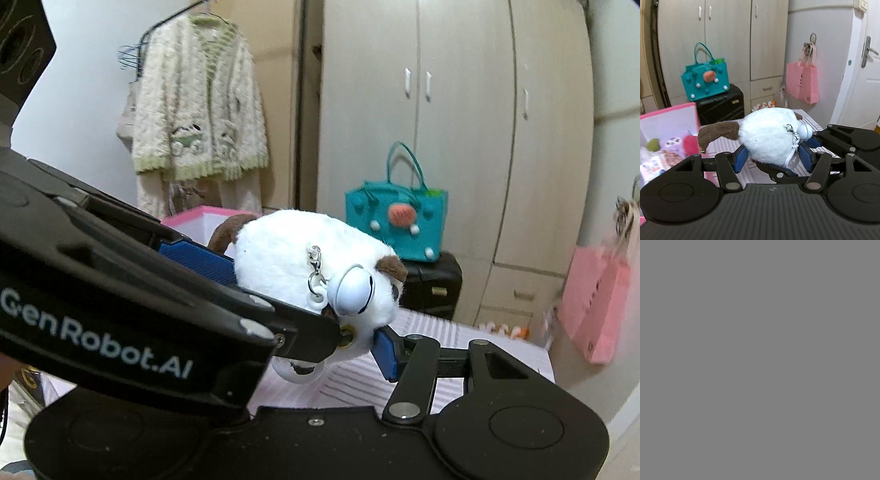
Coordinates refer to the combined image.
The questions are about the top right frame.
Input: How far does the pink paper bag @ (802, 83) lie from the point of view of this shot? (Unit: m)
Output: 0.942
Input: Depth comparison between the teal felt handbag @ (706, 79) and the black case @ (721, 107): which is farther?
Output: black case
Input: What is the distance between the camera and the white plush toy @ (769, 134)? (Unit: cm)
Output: 13.5
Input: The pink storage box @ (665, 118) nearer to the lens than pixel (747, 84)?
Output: Yes
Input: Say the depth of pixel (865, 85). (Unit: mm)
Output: 766
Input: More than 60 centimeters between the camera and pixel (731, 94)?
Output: Yes
